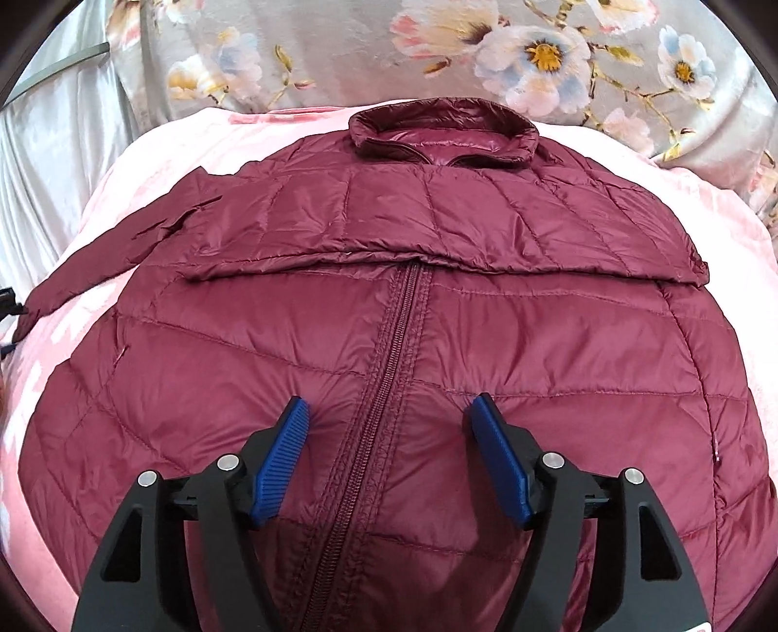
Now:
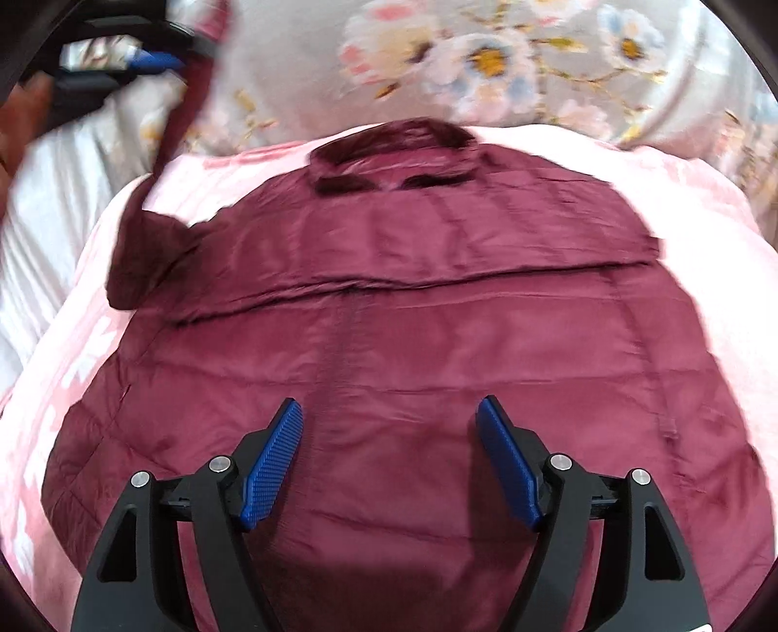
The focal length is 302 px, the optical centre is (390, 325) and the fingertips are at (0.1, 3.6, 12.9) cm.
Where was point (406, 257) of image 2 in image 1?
[469, 238]
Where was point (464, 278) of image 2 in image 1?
[535, 269]
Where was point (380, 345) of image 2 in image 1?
[447, 333]
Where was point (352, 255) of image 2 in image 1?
[409, 226]
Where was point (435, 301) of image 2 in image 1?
[505, 290]
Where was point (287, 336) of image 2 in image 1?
[331, 308]
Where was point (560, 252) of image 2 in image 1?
[623, 259]
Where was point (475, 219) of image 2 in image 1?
[537, 209]
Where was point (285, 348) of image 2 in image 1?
[329, 323]
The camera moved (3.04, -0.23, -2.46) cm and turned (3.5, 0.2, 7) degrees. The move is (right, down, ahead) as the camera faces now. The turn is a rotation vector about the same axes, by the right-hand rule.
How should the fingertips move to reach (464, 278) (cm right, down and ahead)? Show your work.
Same point in image 1: (535, 269)
Lens distortion: too large to triangulate
Estimated depth ~ 17.1 cm
Right of the camera ~ 4.3 cm
Down from the camera ~ -2.8 cm
From the fingertips = (right, down, depth) - fingertips = (4.3, -2.8, 17.1) - (0.1, 3.6, 12.9) = (4.2, -6.4, 4.2) cm
Would closing now pinch that exact spot? no
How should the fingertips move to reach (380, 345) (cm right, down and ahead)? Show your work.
Same point in image 1: (447, 333)
Lens distortion: small
Without the rotation = (447, 333) rotated by (-3.5, -0.2, -7) degrees = (448, 344)
Parallax in x = 448 - 380 = 68 px
Pixels from centre = 448 - 390 = 58 px
Depth = (focal length * move right - pixels from centre * move ahead) / parallax = (302 * 3.04 - 58 * (-2.46)) / 68 = (918.08 - (-142.68)) / 68 = 1060.76 / 68 = 15.6 cm
Right of the camera = (x - centre x) * depth / focal length = (380 - 390) * 15.6 / 302 = -0.5 cm
Down from the camera = (y - centre y) * depth / focal length = (345 - 325) * 15.6 / 302 = 1.0 cm
From the fingertips = (right, down, depth) - fingertips = (-0.5, 1.0, 15.6) - (0.1, 3.6, 12.9) = (-0.6, -2.6, 2.7) cm
Would closing now pinch that exact spot? no
